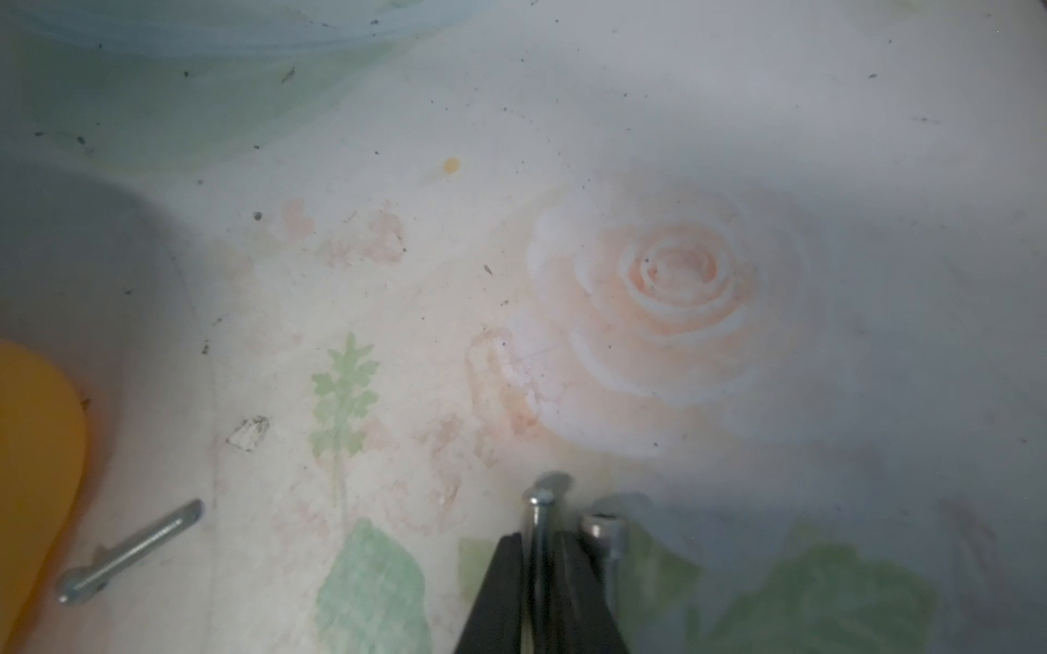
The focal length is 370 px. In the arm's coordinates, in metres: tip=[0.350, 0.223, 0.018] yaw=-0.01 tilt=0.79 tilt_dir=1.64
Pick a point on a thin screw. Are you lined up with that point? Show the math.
Thin screw: at (176, 523)
Spot straight below the gripper: (532, 546)
Gap right in the image ≈ -0.106 m
Gap up in the image ≈ 0.003 m
Image right, in the arm's axes = (cos(yaw), sin(yaw)) = (cos(-0.01), sin(-0.01)) = (1.000, -0.010)
Image up, in the arm's axes = (-sin(yaw), cos(yaw)) = (0.010, 1.000)
Move = gap right * image right + gap up * image up = -0.106 * (1.000, -0.010) + 0.003 * (0.010, 1.000) = (-0.106, 0.004) m
Goal = tip + move = (0.350, 0.223) + (-0.106, 0.004) = (0.244, 0.227) m
Length of the move = sqrt((-0.106)^2 + 0.004^2) = 0.106 m
Lined up (within 0.02 m)? 0.106 >= 0.02, so no
